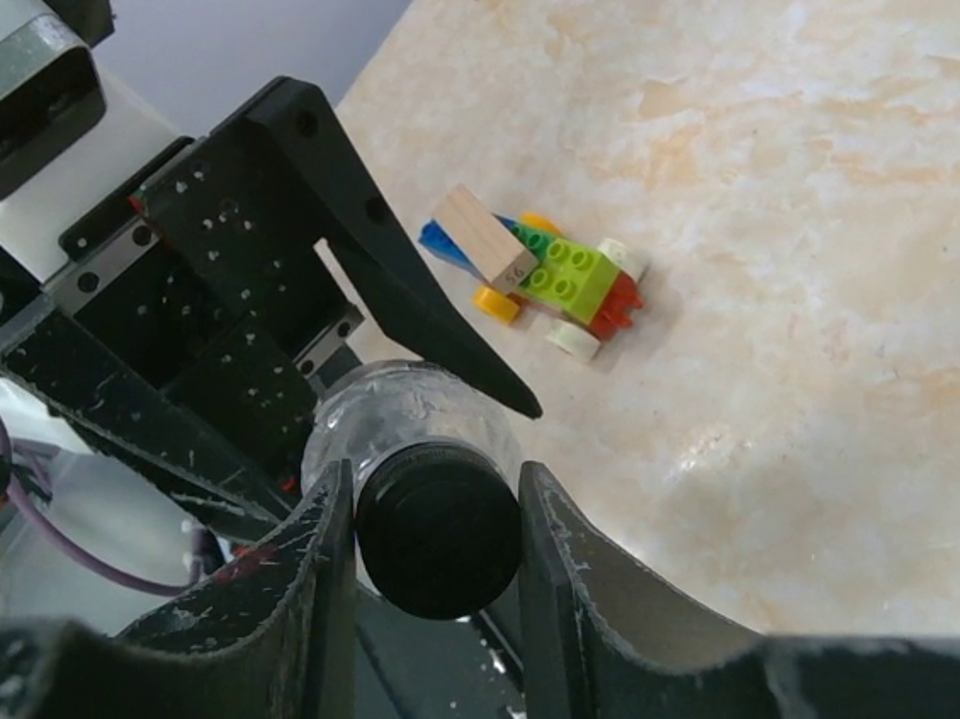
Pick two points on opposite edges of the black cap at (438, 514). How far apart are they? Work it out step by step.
Real span ~ 2.9 cm
Opposite edges: (438, 444), (438, 617)
Span in pixels = 617 - 444 = 173 px
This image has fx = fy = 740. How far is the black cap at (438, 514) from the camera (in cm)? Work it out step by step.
Distance from the camera = focal length * real span / span in pixels = 740 * 2.9 / 173 = 12.4 cm
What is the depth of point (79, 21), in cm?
17.3
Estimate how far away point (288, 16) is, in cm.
66.2
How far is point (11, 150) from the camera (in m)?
0.18
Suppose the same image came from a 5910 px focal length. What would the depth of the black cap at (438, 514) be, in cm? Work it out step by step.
Distance from the camera = focal length * real span / span in pixels = 5910 * 2.9 / 173 = 99.1 cm
